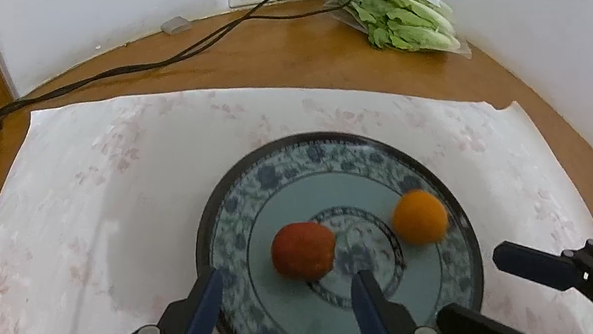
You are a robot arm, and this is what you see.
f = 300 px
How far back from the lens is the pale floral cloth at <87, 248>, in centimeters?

15.9 centimeters

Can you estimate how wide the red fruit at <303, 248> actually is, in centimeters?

3.2 centimeters

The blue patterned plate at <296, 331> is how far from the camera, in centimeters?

14.6 centimeters

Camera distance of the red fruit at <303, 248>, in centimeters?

14.7 centimeters

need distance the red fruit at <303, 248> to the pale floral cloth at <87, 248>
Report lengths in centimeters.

13.3 centimeters

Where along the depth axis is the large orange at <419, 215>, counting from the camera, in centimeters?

16.6 centimeters

